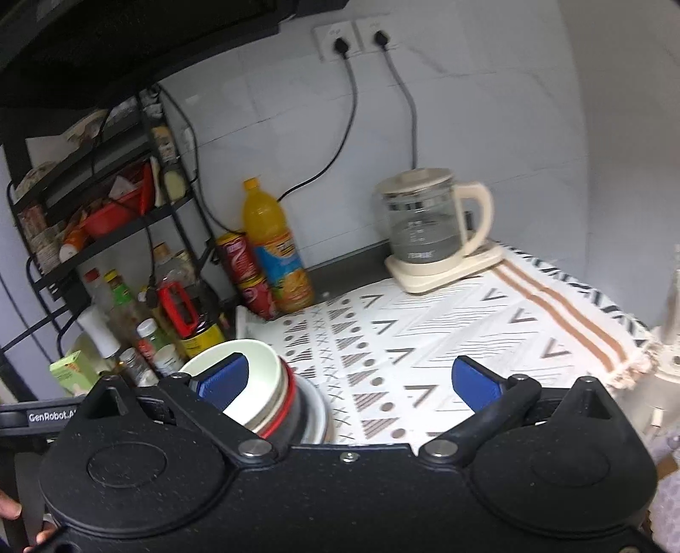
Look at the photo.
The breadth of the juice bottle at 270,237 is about 8 centimetres.
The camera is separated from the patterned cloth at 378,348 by 51 centimetres.
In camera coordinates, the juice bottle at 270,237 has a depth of 60 centimetres.
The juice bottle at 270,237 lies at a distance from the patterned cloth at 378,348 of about 29 centimetres.
